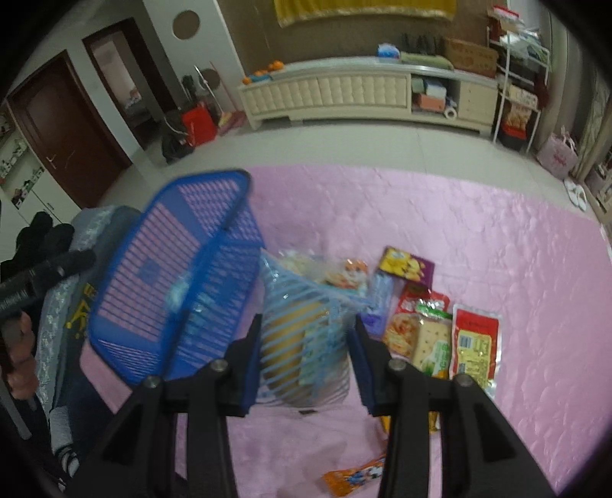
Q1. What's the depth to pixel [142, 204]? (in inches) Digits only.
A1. 56.8

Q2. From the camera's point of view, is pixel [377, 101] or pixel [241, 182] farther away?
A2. pixel [377, 101]

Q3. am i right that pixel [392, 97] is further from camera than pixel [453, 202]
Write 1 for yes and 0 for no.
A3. 1

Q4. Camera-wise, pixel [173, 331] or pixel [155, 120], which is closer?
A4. pixel [173, 331]

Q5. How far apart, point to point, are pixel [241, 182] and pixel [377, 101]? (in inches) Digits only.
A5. 54.2

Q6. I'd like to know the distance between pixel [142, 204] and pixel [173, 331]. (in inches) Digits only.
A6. 70.7

